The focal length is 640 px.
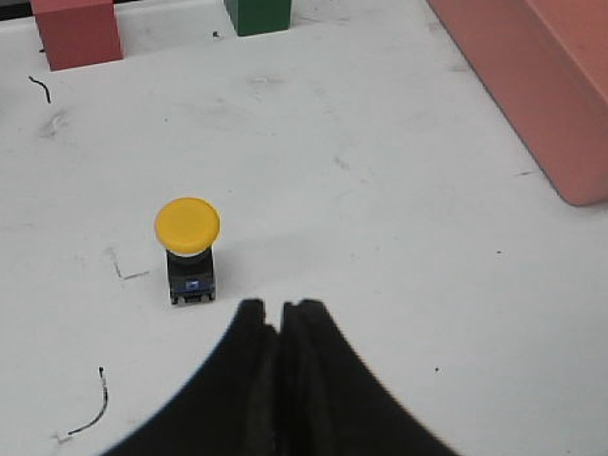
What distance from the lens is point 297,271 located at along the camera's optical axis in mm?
446

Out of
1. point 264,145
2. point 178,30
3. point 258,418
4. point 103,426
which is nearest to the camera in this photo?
point 258,418

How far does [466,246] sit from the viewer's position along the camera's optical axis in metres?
0.47

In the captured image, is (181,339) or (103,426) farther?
(181,339)

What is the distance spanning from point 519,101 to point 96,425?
0.39 metres

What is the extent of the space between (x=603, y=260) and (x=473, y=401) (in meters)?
0.15

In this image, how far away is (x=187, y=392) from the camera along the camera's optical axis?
86mm

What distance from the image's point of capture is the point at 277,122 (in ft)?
1.70

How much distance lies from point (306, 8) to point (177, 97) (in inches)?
6.34

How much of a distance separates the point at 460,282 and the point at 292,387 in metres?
0.37

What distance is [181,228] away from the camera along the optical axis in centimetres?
36.9

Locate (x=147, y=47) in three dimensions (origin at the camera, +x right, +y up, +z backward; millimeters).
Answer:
(-136, 156, -547)

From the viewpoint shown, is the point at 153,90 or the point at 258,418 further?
the point at 153,90

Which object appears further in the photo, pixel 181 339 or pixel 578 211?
pixel 578 211

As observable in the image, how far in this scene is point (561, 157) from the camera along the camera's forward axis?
0.48 metres

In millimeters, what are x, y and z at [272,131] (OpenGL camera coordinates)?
(-25, 78, -512)

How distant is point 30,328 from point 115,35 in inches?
9.65

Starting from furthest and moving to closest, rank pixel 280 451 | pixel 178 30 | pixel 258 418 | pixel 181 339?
pixel 178 30 → pixel 181 339 → pixel 280 451 → pixel 258 418

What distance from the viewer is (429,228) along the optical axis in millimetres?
476

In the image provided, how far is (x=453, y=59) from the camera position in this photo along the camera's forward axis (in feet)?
1.88

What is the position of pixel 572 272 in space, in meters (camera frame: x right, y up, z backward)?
(0.192, -0.031, -0.468)

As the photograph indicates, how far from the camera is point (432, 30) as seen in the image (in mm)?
590

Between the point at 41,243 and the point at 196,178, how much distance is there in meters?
0.12
